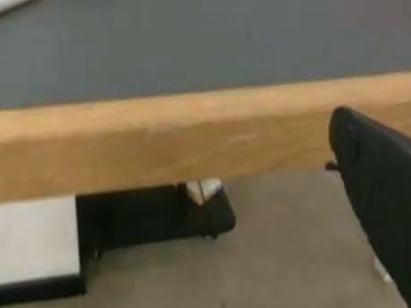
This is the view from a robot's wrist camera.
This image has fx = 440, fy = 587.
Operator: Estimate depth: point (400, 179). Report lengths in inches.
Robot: 4.2 inches.
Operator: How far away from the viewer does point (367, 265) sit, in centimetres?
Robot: 132.8 centimetres.
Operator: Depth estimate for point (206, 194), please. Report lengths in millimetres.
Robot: 1314 millimetres.
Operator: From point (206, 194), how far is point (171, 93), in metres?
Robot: 1.122 metres.
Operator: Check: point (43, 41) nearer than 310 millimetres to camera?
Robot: Yes.
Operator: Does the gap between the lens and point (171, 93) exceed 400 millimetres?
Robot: No.
